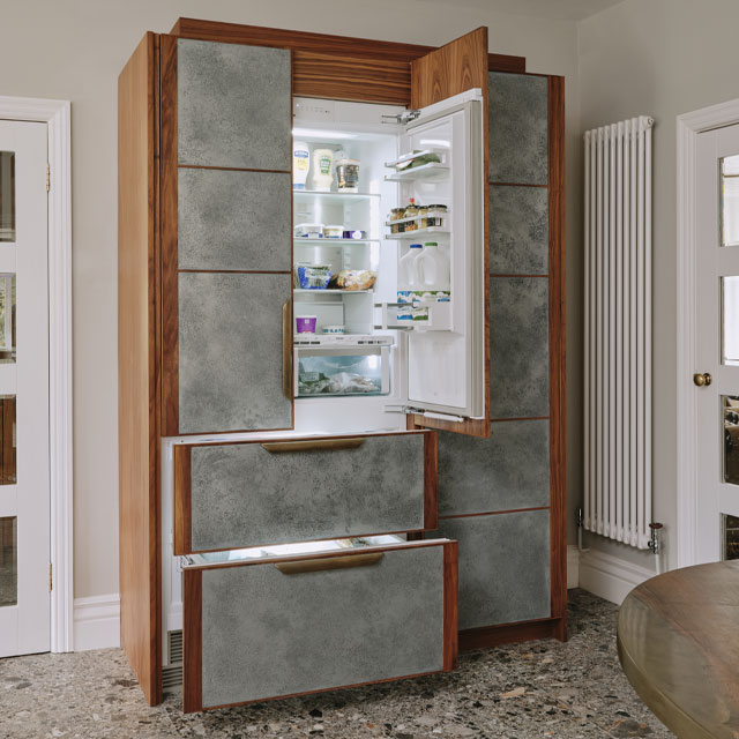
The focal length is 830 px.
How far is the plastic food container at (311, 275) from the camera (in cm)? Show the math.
Endpoints: (295, 275), (332, 275)
True size ≈ 13.6 cm
Size in the image = 332 - 295 = 37 px
Distance = focal length · true size / size in the image = 830 · 13.6 / 37 = 305.1 cm
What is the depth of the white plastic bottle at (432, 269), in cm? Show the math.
Endpoints: (432, 241), (432, 291)
True size ≈ 17.3 cm
Size in the image = 291 - 241 = 50 px
Distance = focal length · true size / size in the image = 830 · 17.3 / 50 = 287.2 cm
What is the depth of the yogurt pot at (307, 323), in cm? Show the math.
Endpoints: (295, 321), (316, 321)
True size ≈ 7.8 cm
Size in the image = 316 - 295 = 21 px
Distance = focal length · true size / size in the image = 830 · 7.8 / 21 = 308.3 cm
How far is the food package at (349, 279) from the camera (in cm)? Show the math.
Endpoints: (329, 280), (376, 280)
True size ≈ 17.2 cm
Size in the image = 376 - 329 = 47 px
Distance = focal length · true size / size in the image = 830 · 17.2 / 47 = 303.7 cm
